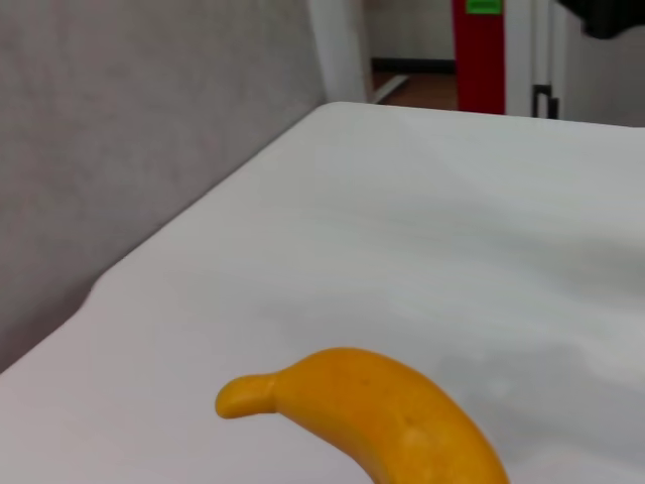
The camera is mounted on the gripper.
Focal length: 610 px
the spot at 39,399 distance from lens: 47.3cm
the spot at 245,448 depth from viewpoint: 40.8cm
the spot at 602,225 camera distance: 51.5cm
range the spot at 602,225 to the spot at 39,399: 47.0cm
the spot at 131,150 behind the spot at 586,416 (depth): 19.5cm
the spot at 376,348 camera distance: 45.6cm
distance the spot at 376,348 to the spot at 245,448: 11.8cm
